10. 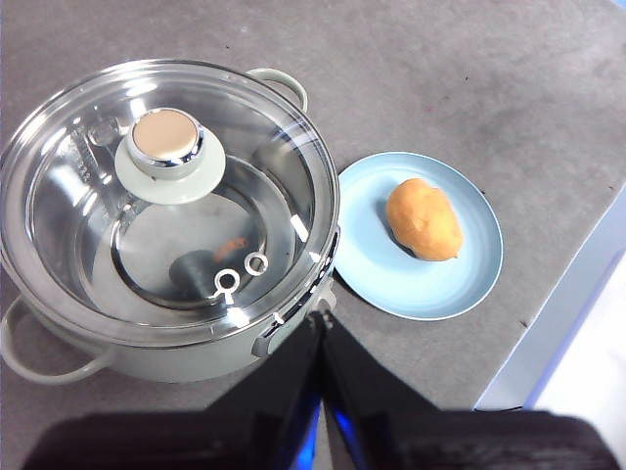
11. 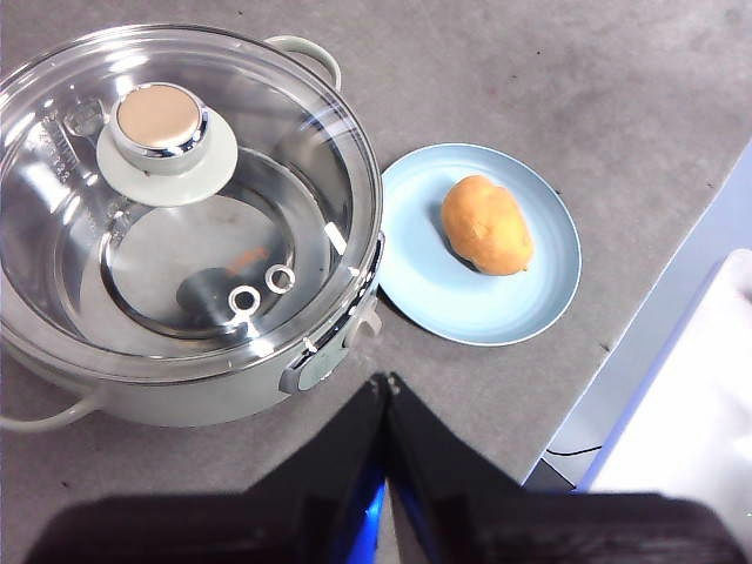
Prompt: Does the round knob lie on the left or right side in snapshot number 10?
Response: Left.

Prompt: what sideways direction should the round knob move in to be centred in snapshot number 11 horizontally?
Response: Right.

